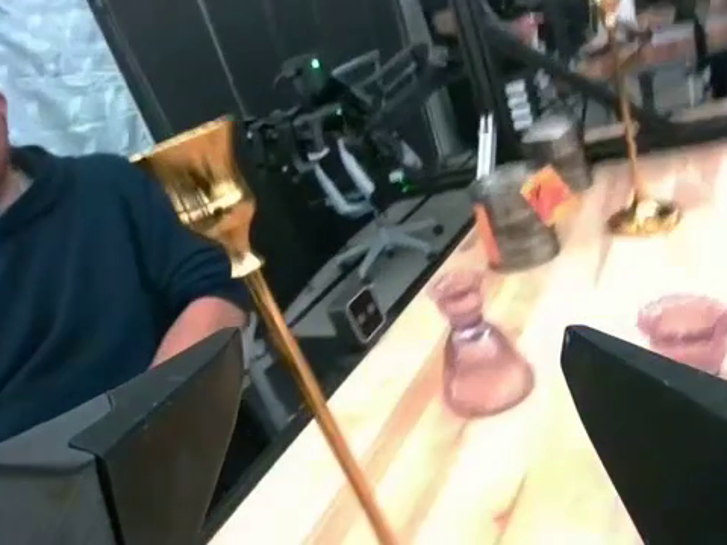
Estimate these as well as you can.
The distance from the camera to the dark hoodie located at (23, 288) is 675 mm.
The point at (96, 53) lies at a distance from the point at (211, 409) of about 2267 mm.
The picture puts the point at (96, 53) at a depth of 1914 mm.
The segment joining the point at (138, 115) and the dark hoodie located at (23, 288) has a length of 1581 mm.
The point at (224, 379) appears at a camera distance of 93 mm.
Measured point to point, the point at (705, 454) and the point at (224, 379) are 79 mm apart.
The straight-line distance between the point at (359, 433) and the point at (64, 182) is 621 mm.
